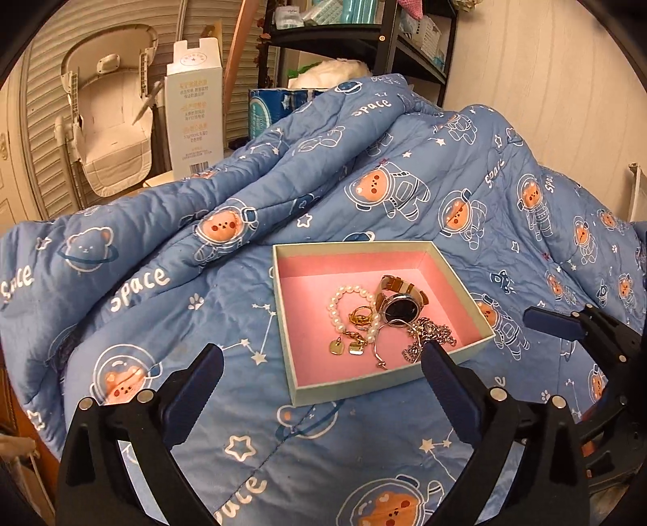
**Question:** How far from the white carton at (194, 109) is pixel (241, 90)? Reply in plain English.
**Answer:** Going straight from pixel (241, 90) to the white carton at (194, 109) covers 123.3 centimeters.

**Question:** How far from the watch at (400, 307) is pixel (320, 208)? Reply in plain English.
**Answer:** Going straight from pixel (320, 208) to the watch at (400, 307) covers 16.5 centimeters.

**Question:** How far from the rumpled blue quilt at (161, 283) is pixel (342, 442)? Reply in plain English.
**Answer:** Going straight from pixel (342, 442) to the rumpled blue quilt at (161, 283) covers 21.9 centimeters.

**Question:** How far from pixel (261, 282) is pixel (502, 127)? Reply in plain English.
**Answer:** Going straight from pixel (502, 127) to pixel (261, 282) covers 48.0 centimeters.

**Question:** How far from pixel (396, 357) is pixel (415, 79)? Reply in plain English.
**Answer:** Going straight from pixel (415, 79) to pixel (396, 357) covers 142.6 centimeters.

**Question:** I want to know how far the watch at (400, 307) is from the camera. Reply in plain English.
**Answer:** The distance from the camera to the watch at (400, 307) is 24.1 centimeters.

